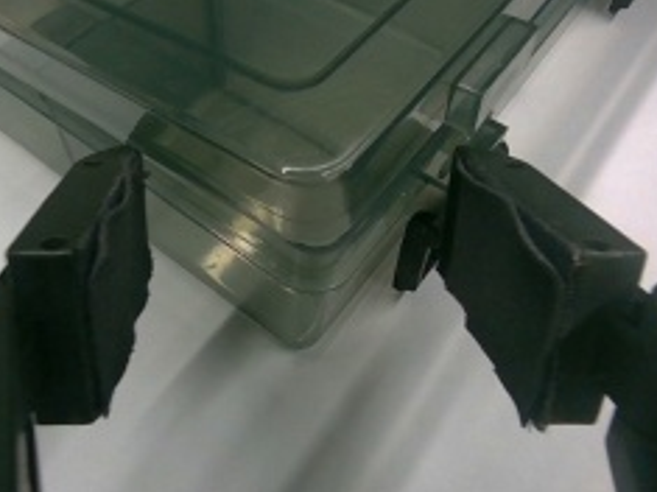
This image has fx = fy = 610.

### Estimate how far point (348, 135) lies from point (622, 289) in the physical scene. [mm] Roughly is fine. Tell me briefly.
It's about 40 mm.

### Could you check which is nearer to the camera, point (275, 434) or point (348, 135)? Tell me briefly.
It's point (348, 135).

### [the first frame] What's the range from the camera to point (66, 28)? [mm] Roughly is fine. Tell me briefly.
103 mm from the camera.

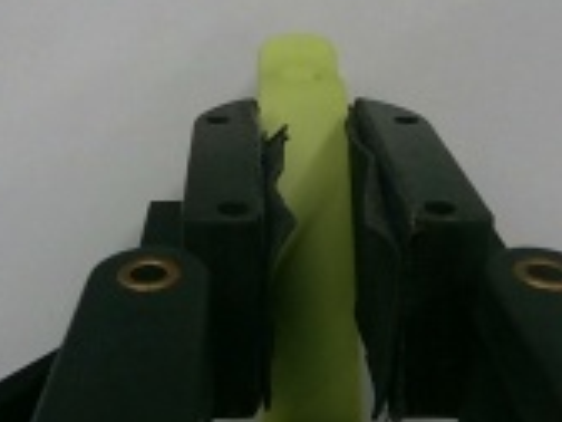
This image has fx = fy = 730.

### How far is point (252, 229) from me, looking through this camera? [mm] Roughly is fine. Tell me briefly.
Its depth is about 80 mm.

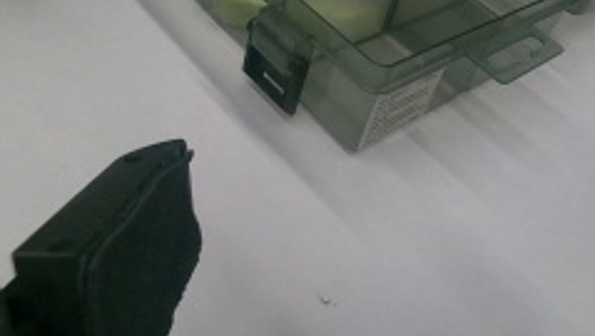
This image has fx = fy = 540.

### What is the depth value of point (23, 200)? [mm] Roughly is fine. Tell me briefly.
It's 161 mm away.

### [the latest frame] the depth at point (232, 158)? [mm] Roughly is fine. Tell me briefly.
I'd estimate 182 mm.

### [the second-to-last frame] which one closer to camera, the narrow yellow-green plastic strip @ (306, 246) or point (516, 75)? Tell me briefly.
Closer: the narrow yellow-green plastic strip @ (306, 246)

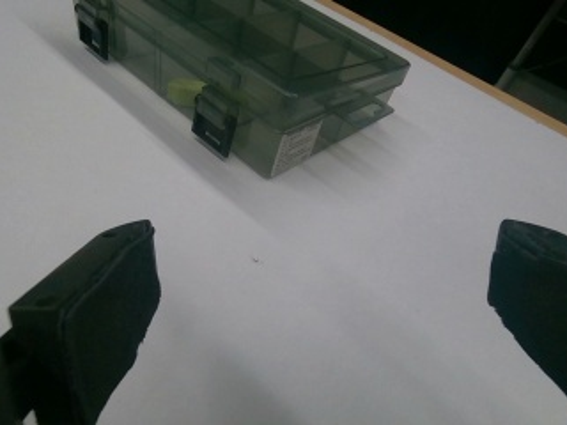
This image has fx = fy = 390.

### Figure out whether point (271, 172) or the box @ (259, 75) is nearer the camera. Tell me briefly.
The box @ (259, 75) is closer to the camera.

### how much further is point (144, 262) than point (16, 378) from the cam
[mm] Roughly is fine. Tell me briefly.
Depth difference is 29 mm.

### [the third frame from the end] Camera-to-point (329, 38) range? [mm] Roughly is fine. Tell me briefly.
That's 139 mm.

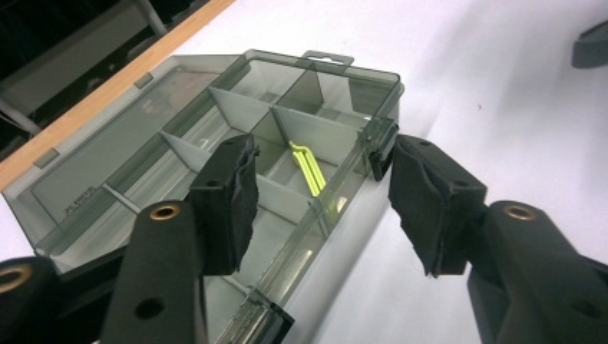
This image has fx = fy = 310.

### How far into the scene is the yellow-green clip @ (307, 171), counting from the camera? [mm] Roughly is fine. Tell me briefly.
Somewhere near 196 mm.

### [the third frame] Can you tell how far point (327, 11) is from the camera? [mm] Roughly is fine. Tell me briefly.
Depth: 202 mm.

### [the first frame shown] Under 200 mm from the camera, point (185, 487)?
Yep

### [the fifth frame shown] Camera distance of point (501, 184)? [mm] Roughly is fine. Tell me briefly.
Point (501, 184) sits about 174 mm away.

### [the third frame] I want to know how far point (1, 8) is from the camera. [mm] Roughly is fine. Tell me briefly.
Looks like 209 mm.

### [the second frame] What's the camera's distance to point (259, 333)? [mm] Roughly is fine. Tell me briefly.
That's 83 mm.

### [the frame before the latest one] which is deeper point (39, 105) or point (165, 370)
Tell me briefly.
point (39, 105)

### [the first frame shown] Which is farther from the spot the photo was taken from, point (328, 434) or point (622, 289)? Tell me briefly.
Point (328, 434) is the farther one.

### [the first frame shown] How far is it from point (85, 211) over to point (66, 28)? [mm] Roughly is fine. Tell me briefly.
Just about 49 mm.

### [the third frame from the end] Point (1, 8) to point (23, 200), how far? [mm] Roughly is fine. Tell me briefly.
Somewhere around 90 mm.

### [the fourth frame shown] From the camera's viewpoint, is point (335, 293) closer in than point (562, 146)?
Yep

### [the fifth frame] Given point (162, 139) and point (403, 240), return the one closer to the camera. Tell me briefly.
Should be point (403, 240).

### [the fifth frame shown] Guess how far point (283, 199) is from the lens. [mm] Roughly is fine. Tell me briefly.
Somewhere near 168 mm.

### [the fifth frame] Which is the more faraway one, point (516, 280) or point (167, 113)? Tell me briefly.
Point (167, 113) is the more distant one.

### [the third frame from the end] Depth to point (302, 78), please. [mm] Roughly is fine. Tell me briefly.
Somewhere near 180 mm.

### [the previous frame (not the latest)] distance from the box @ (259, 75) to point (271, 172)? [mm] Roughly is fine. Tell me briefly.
Just about 51 mm.

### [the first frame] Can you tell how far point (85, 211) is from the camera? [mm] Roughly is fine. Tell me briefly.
Close to 74 mm.

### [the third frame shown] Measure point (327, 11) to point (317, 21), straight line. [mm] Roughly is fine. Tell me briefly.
~38 mm

